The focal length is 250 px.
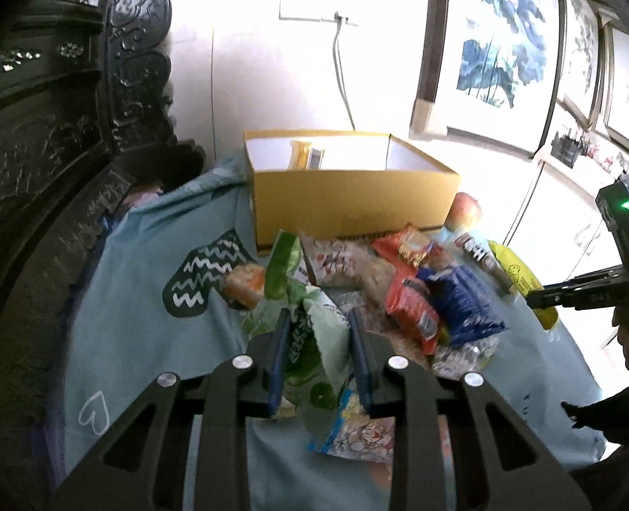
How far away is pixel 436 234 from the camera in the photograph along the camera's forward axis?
415 mm

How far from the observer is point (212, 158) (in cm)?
49.5

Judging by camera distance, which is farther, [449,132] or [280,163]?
[449,132]

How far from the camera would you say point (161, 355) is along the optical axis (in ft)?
0.69

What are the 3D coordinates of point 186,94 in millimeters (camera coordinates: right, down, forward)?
(-259, -322, 385)

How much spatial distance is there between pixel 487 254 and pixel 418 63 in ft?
1.54

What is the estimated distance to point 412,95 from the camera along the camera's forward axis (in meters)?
0.49

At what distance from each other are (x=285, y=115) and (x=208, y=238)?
31.3cm

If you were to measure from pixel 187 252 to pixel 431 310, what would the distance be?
31.8 cm

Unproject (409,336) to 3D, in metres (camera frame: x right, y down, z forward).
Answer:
(0.093, 0.080, 0.229)

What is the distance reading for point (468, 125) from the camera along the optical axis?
540 mm

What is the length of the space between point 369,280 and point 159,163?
427 mm

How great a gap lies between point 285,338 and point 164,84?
1.512 feet

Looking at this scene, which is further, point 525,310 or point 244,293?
point 525,310

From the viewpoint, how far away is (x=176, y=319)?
24.8 cm

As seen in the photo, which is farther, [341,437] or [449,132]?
[449,132]

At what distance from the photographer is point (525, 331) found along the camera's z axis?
0.827ft

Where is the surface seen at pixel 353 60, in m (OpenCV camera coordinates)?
(0.083, -0.414, 0.418)

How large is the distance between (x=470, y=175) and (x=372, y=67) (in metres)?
0.50

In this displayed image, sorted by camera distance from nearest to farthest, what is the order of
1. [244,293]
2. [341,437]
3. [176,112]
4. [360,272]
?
1. [341,437]
2. [244,293]
3. [360,272]
4. [176,112]

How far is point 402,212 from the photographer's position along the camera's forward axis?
0.36 meters

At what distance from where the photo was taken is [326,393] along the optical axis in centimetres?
9.6

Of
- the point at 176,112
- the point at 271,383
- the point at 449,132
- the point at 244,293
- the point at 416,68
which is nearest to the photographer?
the point at 271,383
